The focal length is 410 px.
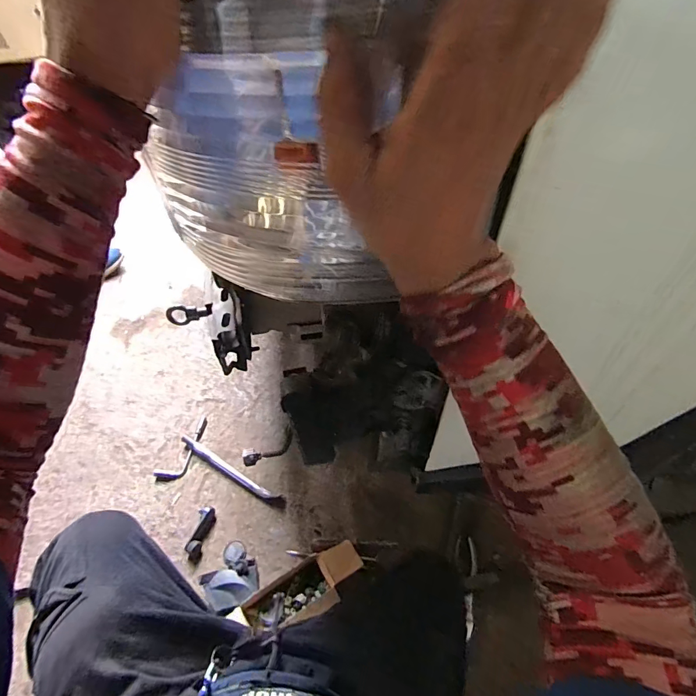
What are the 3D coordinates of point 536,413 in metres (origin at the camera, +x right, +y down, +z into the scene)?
(0.101, 0.035, 0.222)

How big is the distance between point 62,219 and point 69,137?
0.128ft

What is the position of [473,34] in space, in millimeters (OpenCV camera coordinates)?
(43, -106, 140)

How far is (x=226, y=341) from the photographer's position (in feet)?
2.492

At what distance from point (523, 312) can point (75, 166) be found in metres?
0.242

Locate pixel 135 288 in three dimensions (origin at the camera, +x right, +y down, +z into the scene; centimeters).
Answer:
(-79.2, -22.0, 153.8)

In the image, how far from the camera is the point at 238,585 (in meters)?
0.875

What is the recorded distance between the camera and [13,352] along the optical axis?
21.5 cm

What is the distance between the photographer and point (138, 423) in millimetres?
1145

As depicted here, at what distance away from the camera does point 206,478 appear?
1.044 metres

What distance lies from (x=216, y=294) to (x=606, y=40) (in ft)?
2.940

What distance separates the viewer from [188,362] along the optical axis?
128.3 cm

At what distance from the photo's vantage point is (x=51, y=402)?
246mm

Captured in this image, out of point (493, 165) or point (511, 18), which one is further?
point (493, 165)

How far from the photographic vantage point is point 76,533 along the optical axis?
55.5 centimetres

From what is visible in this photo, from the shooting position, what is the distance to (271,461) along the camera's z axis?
1100 millimetres

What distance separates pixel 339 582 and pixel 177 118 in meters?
0.863

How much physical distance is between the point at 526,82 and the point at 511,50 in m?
0.021

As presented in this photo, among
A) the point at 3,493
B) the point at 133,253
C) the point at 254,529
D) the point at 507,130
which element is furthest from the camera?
the point at 133,253

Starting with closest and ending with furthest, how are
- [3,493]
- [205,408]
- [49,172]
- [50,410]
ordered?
[49,172], [3,493], [50,410], [205,408]

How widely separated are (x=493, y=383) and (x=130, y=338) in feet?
4.511

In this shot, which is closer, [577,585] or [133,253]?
[577,585]

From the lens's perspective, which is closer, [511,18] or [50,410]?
[511,18]
